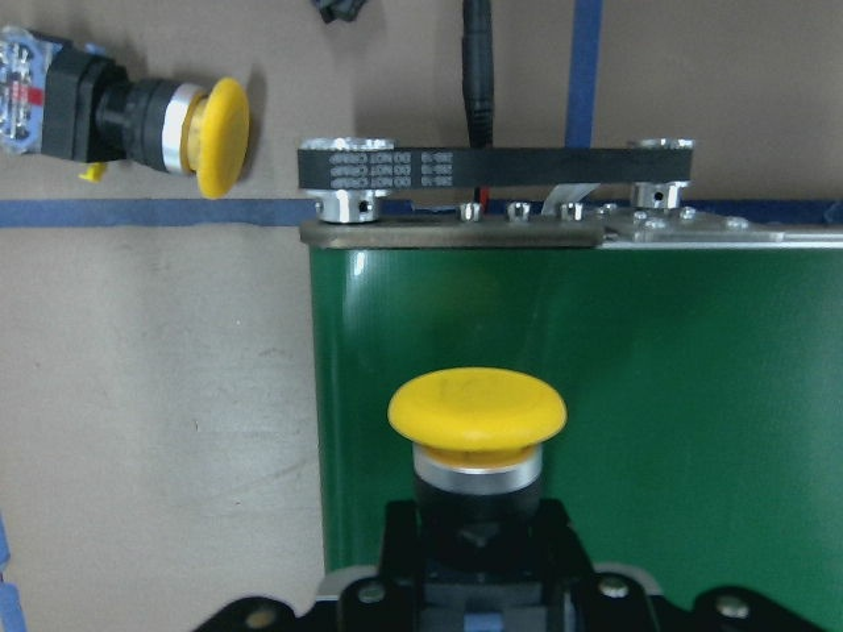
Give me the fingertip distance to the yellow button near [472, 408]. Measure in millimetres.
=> It's 46 millimetres.
